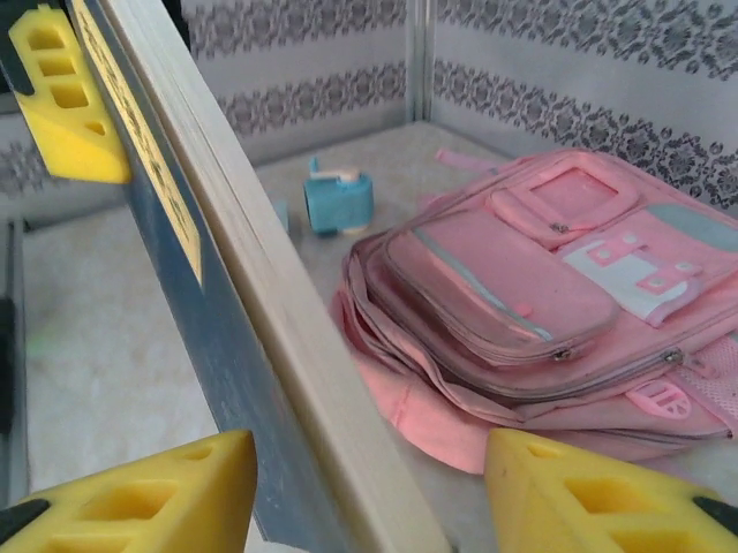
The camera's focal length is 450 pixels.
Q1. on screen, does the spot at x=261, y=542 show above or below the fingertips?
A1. Below.

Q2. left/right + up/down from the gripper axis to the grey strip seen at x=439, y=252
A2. 7 centimetres to the right, 10 centimetres down.

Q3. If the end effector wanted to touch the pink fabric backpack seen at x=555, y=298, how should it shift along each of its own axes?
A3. 16 centimetres to the right, 12 centimetres down, 28 centimetres forward.

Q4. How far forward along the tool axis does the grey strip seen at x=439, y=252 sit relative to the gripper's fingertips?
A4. 34 centimetres.

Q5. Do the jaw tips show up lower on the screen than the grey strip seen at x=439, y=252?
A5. Yes.

